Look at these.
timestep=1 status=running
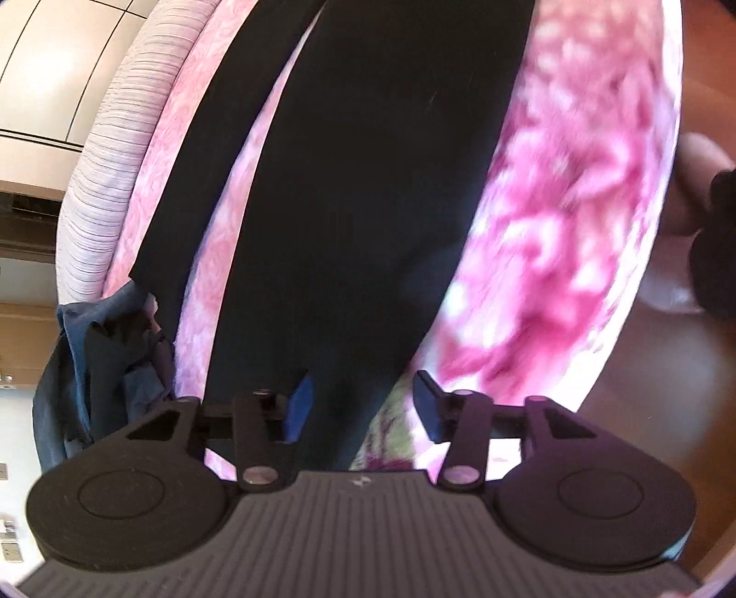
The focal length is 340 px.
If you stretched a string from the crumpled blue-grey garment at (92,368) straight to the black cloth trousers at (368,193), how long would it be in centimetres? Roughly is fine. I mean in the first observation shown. I get 34 centimeters.
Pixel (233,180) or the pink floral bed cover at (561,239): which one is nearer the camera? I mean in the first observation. Going with the pink floral bed cover at (561,239).
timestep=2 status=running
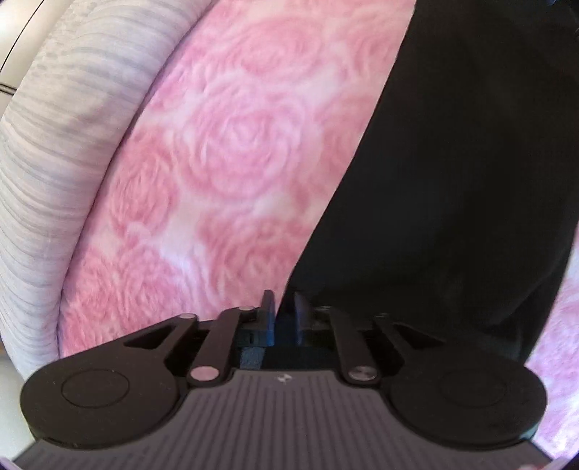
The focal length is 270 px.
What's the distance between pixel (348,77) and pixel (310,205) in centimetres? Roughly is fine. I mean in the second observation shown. 13 centimeters or so.
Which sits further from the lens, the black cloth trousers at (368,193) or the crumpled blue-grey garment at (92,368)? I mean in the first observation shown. I think the crumpled blue-grey garment.
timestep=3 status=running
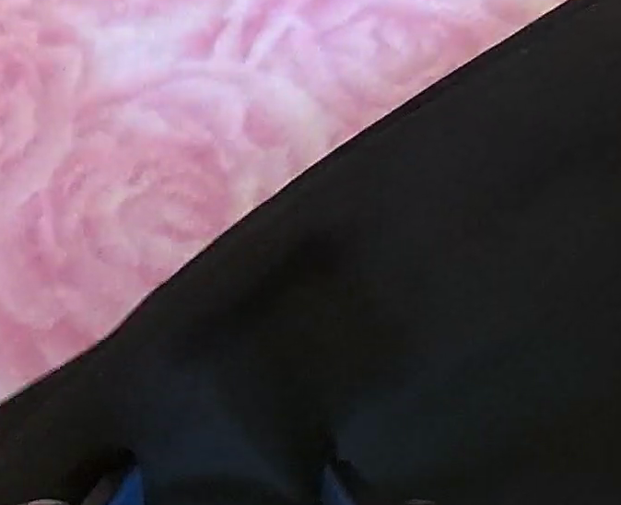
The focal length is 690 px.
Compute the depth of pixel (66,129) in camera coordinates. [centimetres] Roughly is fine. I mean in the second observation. Somewhere near 23 centimeters.
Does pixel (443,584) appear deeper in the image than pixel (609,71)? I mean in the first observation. no
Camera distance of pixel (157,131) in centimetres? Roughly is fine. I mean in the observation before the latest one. Looks like 28 centimeters.
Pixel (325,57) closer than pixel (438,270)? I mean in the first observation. no
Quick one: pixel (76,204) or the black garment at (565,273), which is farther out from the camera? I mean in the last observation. The farther one is pixel (76,204).
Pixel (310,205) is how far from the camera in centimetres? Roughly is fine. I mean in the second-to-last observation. Looks like 22 centimeters.
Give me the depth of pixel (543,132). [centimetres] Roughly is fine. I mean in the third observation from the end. The depth is 14 centimeters.
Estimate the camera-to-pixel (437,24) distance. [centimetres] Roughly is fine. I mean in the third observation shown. It's about 22 centimeters away.
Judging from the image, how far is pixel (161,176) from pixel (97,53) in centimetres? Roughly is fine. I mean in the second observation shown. 20 centimeters or so.
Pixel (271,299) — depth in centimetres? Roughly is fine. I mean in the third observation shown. Estimated at 17 centimeters.
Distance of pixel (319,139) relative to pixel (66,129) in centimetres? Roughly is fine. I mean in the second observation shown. Roughly 30 centimeters.
